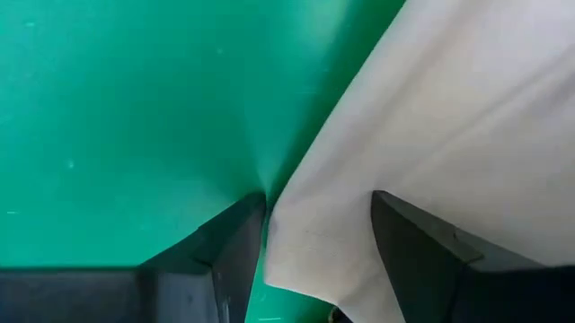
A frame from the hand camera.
How far does the mat at column 135, row 107 sit from the surface at column 408, row 109 in cm? Roughly is fine. Answer: 8 cm
How much distance separates the camera from the mat at column 135, row 107 in cm? Roughly is fine. Answer: 8 cm
At what distance from the camera does the surface at column 329, row 207 appear in cm? Roughly is fine. Answer: 11 cm
Which is the more distant of the surface at column 361, row 194 and the surface at column 145, row 90? Answer: the surface at column 361, row 194
Check: the surface at column 408, row 109 nearer than 21 cm to camera? Answer: yes
